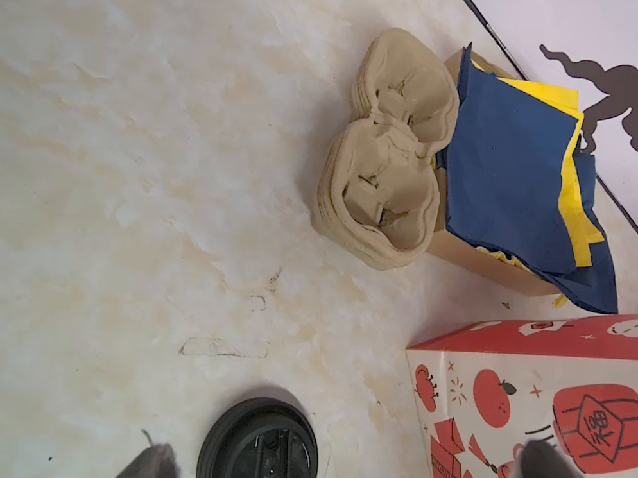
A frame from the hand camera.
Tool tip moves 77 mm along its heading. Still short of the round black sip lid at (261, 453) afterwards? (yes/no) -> yes
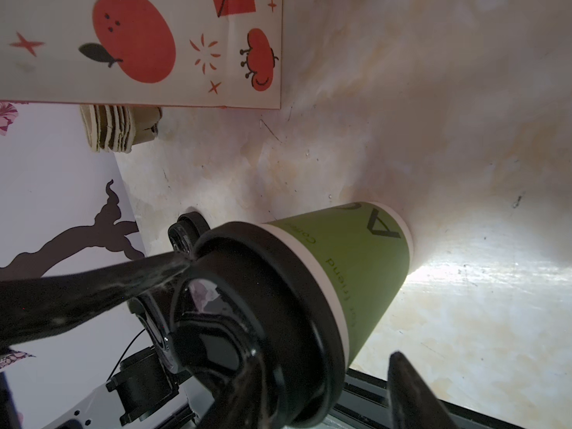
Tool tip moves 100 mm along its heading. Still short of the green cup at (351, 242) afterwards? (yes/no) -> no
